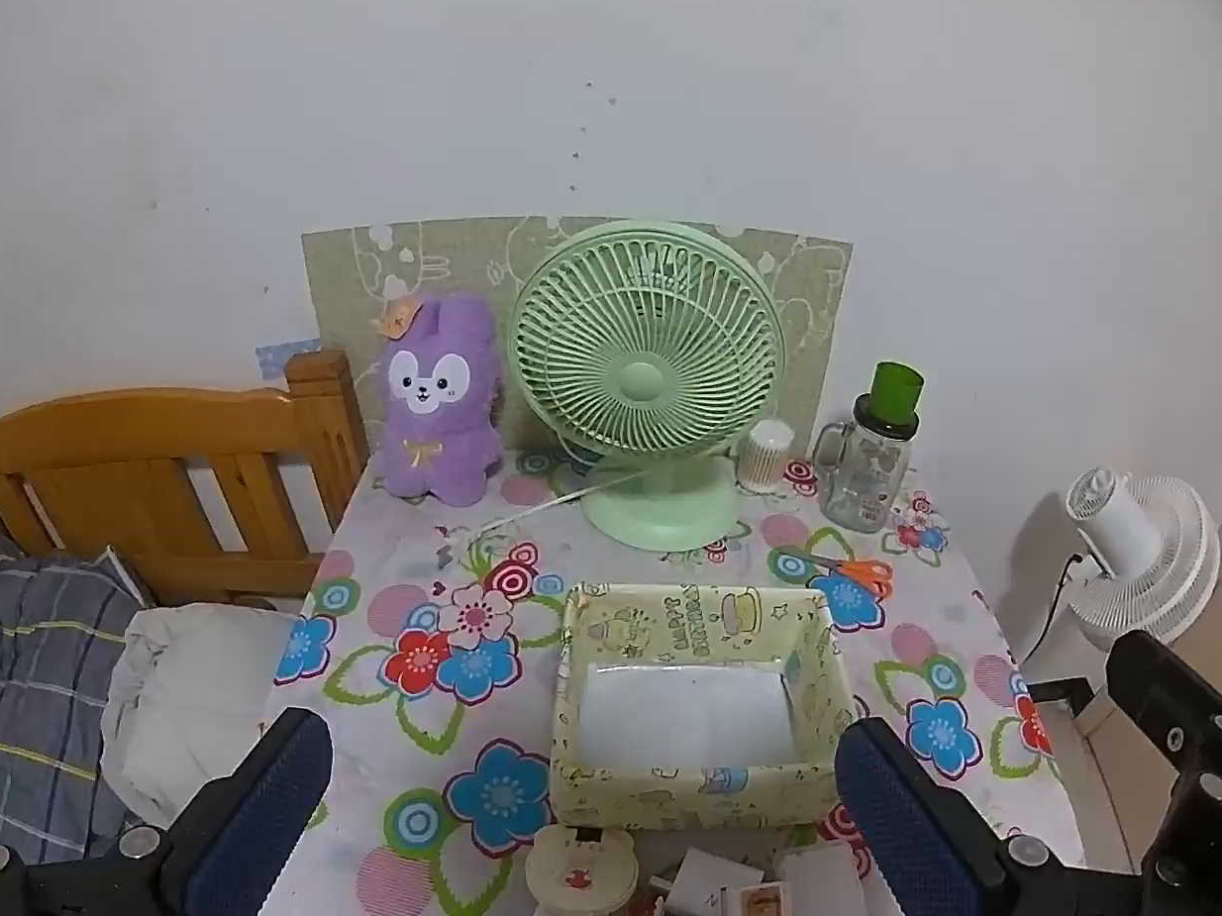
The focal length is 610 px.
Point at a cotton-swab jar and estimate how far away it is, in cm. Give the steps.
Location: (767, 457)
Edge pixels: (750, 492), (774, 418)
Size in pixels = sqrt((774 - 750)^2 + (492 - 418)^2) = 78 px
Physical size: about 9.0 cm
Depth = focal length * physical size / size in pixels = 610 * 9.0 / 78 = 70.4 cm
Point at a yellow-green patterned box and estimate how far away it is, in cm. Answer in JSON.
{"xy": [698, 704], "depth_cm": 47.4}
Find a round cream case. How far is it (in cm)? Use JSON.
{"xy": [581, 872], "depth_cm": 35.9}
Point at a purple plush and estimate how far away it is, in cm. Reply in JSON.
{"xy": [441, 402], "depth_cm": 60.4}
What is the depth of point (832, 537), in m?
0.634
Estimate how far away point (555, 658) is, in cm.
52.0
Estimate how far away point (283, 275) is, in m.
0.589
